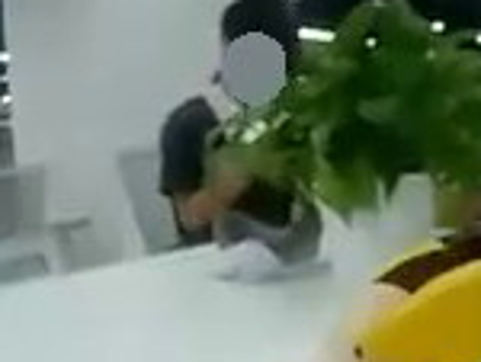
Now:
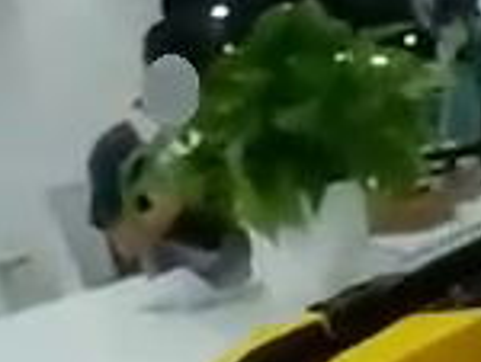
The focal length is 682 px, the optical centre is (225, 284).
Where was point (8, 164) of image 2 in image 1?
[75, 128]
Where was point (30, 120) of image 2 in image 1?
[101, 86]
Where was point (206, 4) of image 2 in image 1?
out of view
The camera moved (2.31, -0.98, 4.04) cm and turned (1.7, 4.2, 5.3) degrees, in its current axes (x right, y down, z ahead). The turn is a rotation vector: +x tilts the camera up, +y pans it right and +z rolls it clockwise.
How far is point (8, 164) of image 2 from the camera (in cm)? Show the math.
Match in image 1: (75, 128)
Lens distortion: too large to triangulate
Estimated depth ≈ 342.2 cm
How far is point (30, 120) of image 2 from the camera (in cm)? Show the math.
Match in image 1: (101, 86)
Lens distortion: too large to triangulate
Estimated depth ≈ 322.8 cm
